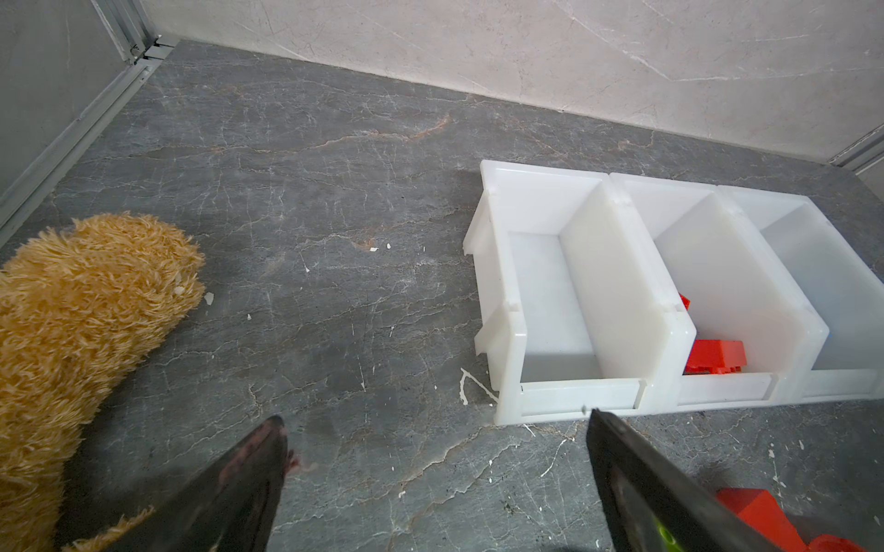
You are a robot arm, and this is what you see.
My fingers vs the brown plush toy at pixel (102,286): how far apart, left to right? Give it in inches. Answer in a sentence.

The left/right gap between the gripper fingers and the brown plush toy at pixel (102,286) measures 6.5 inches to the left.

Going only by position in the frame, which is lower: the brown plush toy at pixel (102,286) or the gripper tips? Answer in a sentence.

The gripper tips are lower in the frame.

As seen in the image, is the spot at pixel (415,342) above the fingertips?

Yes.

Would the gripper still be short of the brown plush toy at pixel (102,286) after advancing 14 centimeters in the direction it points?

no

